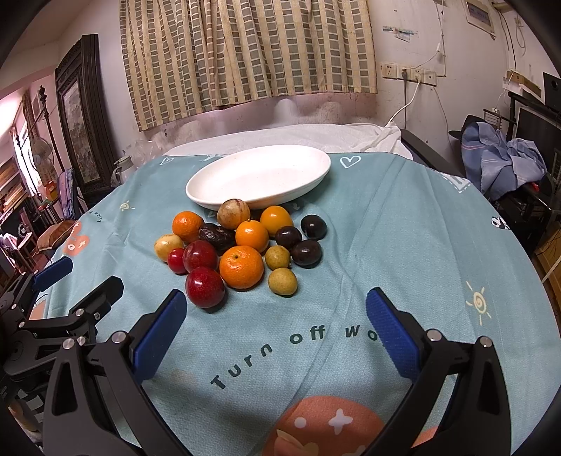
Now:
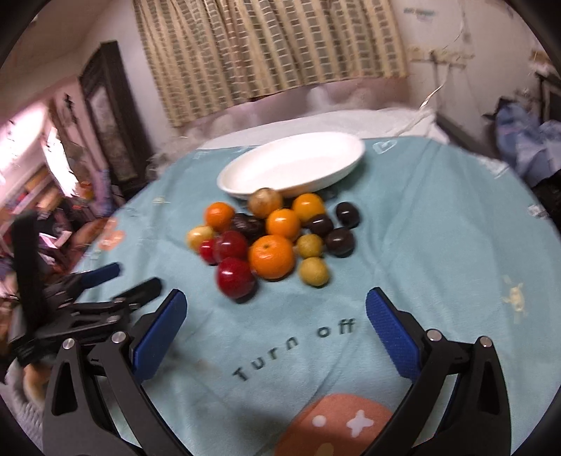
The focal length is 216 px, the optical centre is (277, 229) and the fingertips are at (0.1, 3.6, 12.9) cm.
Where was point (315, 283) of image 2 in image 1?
[284, 293]
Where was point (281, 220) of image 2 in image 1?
[250, 231]
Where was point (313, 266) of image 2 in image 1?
[282, 276]
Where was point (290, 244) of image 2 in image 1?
[259, 255]
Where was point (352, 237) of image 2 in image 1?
[318, 249]
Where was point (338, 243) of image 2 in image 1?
[306, 254]
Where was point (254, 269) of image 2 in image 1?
[224, 279]
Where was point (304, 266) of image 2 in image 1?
[273, 276]
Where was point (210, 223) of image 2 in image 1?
[178, 232]
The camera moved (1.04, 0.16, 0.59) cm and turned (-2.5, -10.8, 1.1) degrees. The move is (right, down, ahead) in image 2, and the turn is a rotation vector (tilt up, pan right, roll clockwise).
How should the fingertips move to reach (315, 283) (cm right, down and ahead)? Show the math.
Match in image 1: (284, 293)
Lens distortion: small
With the camera's turn undone = (284, 293) rotated by (2.5, 10.8, -1.1) degrees = (326, 284)
Disparity in x = 326 - 315 = 11 px
Pixels from centre = 326 - 277 = 49 px
Depth = (focal length * move right - pixels from centre * move ahead) / disparity = (216 * 1.04 - 49 * 0.59) / 11 = (224.64 - 28.91) / 11 = 195.73 / 11 = 17.8 cm
Right of the camera ≈ 3.2 cm
Down from the camera ≈ 4.6 cm
From the fingertips = (right, down, depth) - fingertips = (3.2, 4.6, 17.8) - (0.1, 3.6, 12.9) = (3.1, 1.0, 4.9) cm
Would closing now pinch that exact spot? no
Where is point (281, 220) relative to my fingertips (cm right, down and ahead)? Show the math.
Match in image 1: (250, 231)
Lens distortion: small
With the camera's turn undone = (250, 231) rotated by (2.5, 10.8, -1.1) degrees = (291, 222)
Disparity in x = 291 - 281 = 10 px
Pixels from centre = 291 - 277 = 14 px
Depth = (focal length * move right - pixels from centre * move ahead) / disparity = (216 * 1.04 - 14 * 0.59) / 10 = (224.64 - 8.26) / 10 = 216.38 / 10 = 21.6 cm
Right of the camera = (x - centre x) * depth / focal length = (281 - 277) * 21.6 / 216 = 0.4 cm
Down from the camera = (y - centre y) * depth / focal length = (220 - 229) * 21.6 / 216 = -0.9 cm
From the fingertips = (right, down, depth) - fingertips = (0.4, -0.9, 21.6) - (0.1, 3.6, 12.9) = (0.3, -4.5, 8.7) cm
Would closing now pinch that exact spot? no
